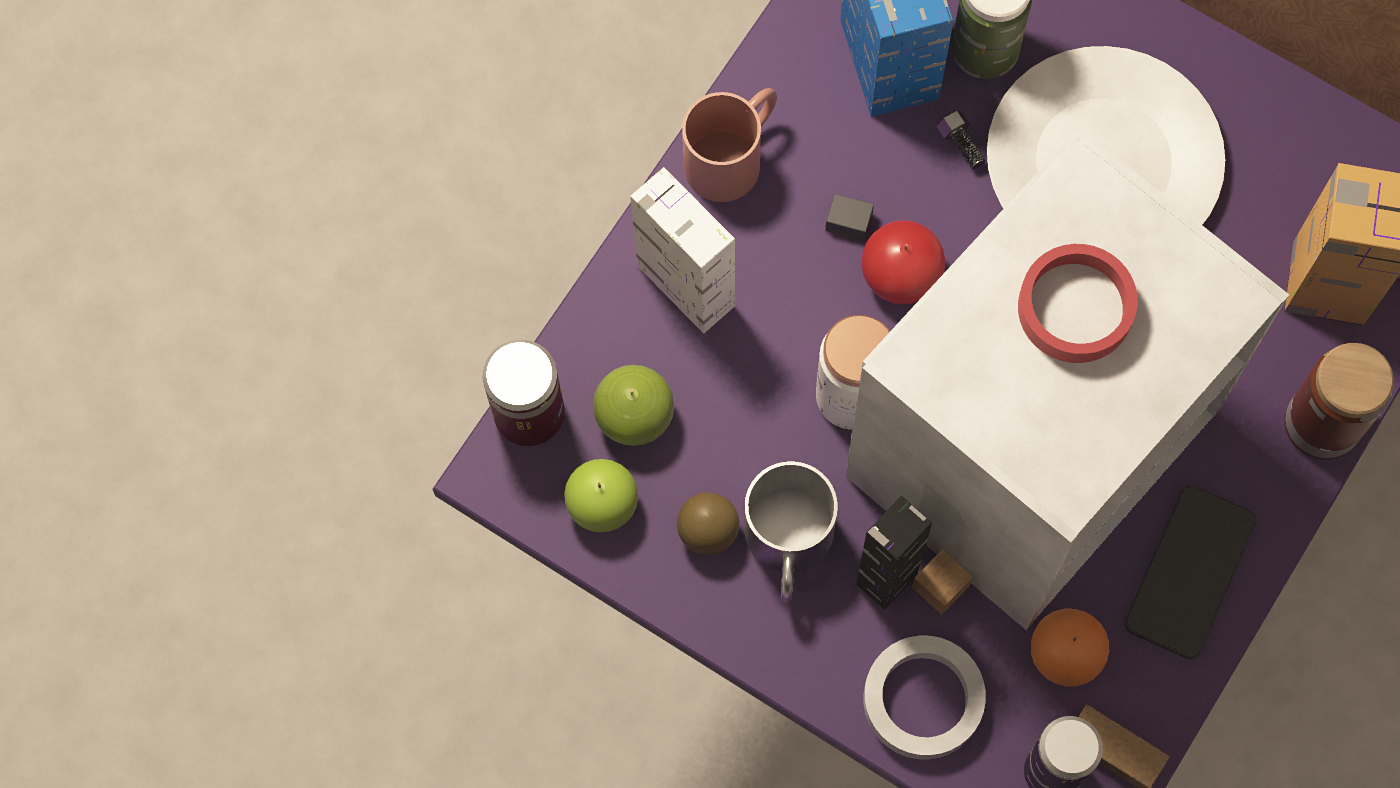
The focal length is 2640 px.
### Work out how far the mug at [790, 519] is from the camera's viewpoint.
2.41 m

### How much is the distance from the can at [1064, 754] to the jar at [1339, 401]?
0.40 m

### How far is the can at [1064, 754] from me, looking through this camera?
2.22 m

